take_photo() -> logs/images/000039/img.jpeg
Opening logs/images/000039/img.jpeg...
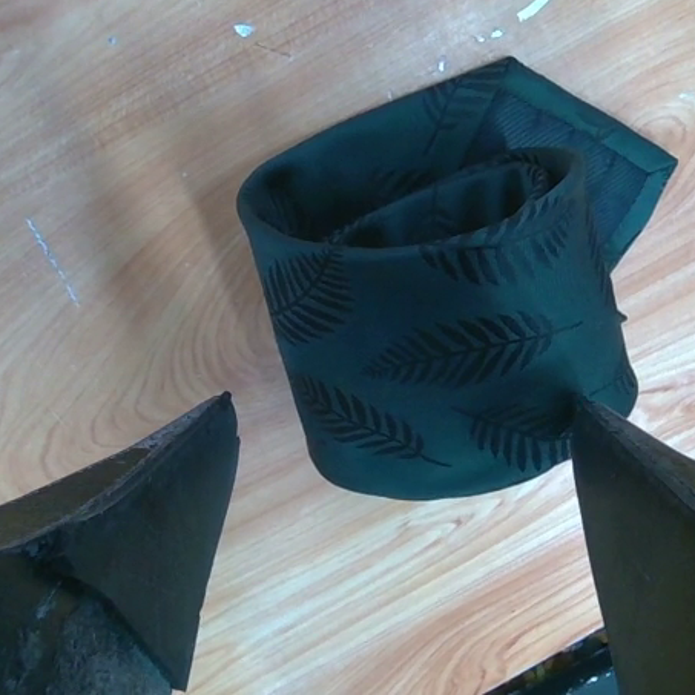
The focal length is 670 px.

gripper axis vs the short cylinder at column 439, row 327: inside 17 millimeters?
no

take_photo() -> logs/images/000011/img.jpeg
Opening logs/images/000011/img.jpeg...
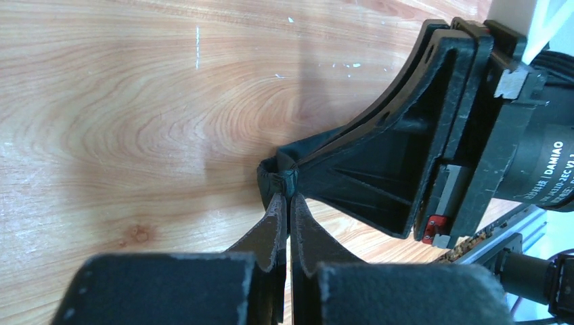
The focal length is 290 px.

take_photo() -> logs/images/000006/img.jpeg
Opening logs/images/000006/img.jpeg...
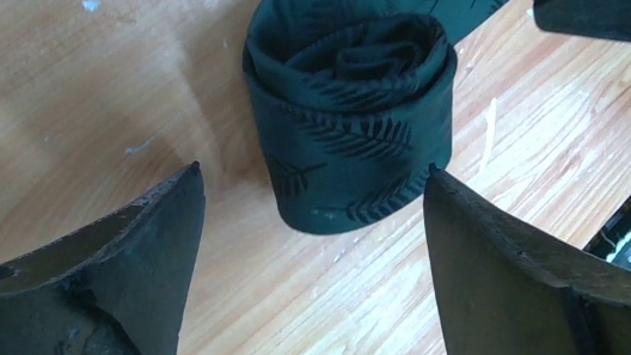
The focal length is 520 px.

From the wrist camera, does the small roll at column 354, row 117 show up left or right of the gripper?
right

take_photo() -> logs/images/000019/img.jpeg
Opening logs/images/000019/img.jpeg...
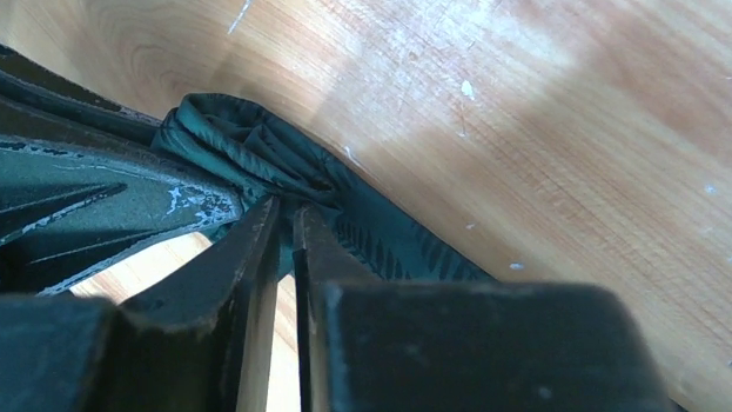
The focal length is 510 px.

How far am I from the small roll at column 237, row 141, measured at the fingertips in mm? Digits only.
25

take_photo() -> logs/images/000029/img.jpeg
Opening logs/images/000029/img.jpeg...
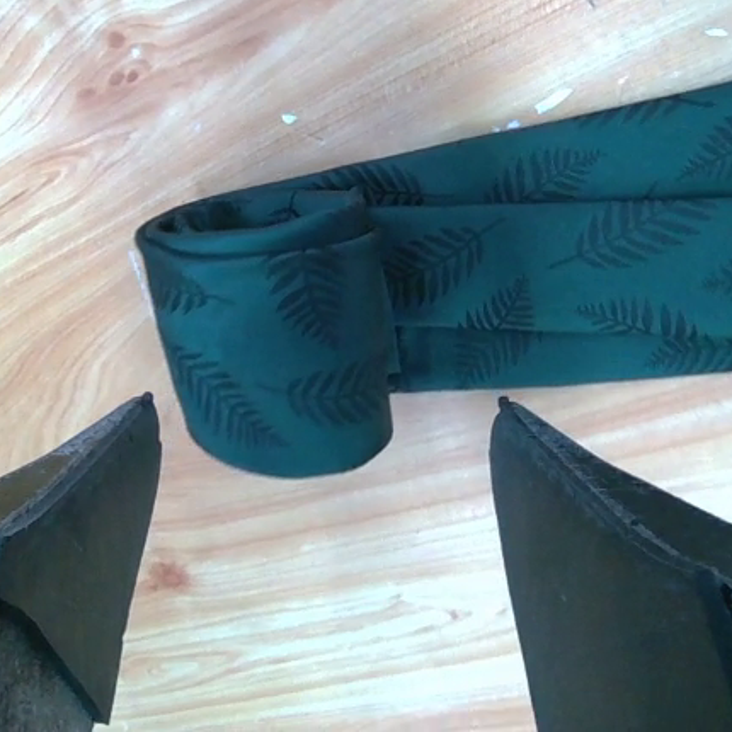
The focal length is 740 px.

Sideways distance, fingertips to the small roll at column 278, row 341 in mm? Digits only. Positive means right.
-10

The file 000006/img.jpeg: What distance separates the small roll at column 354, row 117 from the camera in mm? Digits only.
130

